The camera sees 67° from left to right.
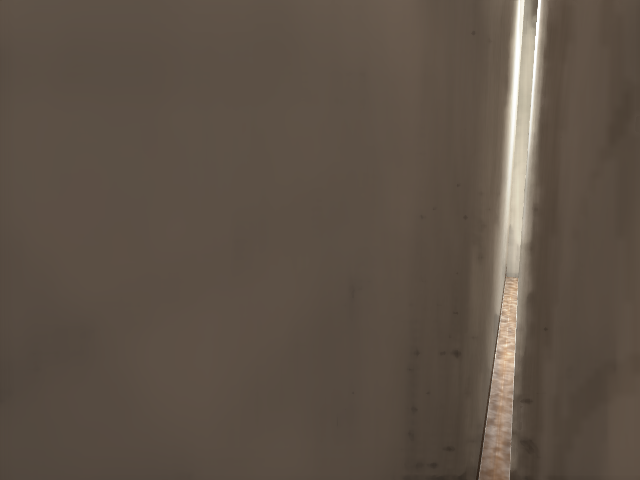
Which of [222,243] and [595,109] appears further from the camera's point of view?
[595,109]

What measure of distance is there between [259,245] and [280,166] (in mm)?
27

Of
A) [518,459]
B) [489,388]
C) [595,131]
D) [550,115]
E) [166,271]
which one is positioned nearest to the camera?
[166,271]

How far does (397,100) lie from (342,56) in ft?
0.314

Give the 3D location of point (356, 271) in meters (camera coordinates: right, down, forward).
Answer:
(0.018, 0.015, 0.233)

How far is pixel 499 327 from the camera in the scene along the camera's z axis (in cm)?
307.6

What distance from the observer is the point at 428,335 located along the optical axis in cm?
44.9

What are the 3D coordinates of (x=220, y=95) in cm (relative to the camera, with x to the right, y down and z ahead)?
(-2.5, -3.6, 12.0)

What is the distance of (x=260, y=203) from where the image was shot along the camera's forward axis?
0.467 ft

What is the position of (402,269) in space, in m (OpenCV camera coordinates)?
(0.056, 0.020, 0.327)

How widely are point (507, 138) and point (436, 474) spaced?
1903 mm

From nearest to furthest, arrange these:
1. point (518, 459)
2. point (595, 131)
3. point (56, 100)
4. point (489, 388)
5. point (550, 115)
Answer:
1. point (56, 100)
2. point (595, 131)
3. point (550, 115)
4. point (518, 459)
5. point (489, 388)

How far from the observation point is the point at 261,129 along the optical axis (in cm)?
14.0

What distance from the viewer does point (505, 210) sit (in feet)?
8.721

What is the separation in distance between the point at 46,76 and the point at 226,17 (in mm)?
57

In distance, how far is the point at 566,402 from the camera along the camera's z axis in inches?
10.06

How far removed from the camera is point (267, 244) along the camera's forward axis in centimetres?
14.8

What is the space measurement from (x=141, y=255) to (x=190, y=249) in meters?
0.016

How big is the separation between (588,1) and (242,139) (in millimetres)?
261

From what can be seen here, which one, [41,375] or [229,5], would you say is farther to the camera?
[229,5]

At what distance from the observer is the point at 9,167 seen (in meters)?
0.072

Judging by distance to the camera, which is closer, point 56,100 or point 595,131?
point 56,100

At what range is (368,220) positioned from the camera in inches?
9.68
